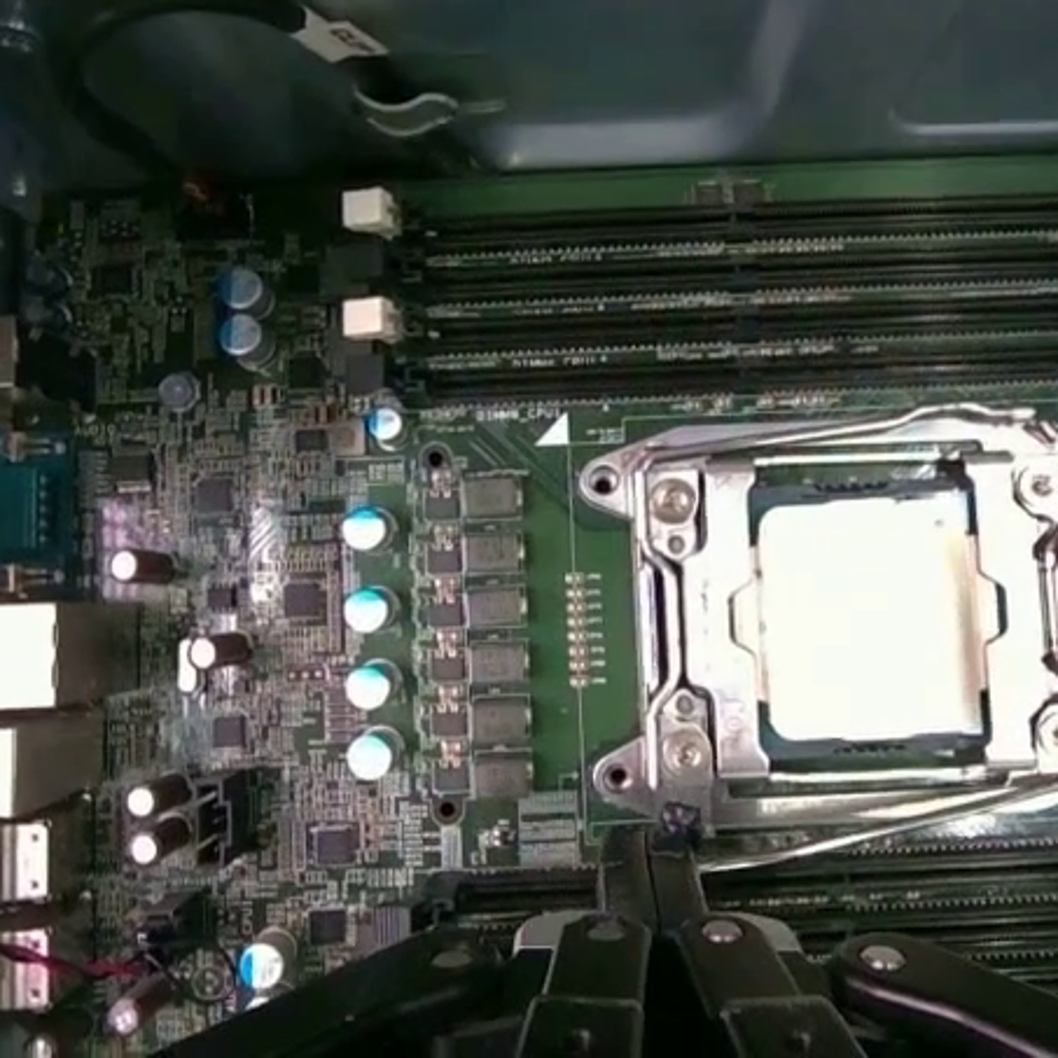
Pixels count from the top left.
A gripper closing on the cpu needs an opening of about 41 millimetres.
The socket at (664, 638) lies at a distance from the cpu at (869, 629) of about 38 millimetres.
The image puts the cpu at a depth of 170 millimetres.
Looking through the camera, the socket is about 174 millimetres away.
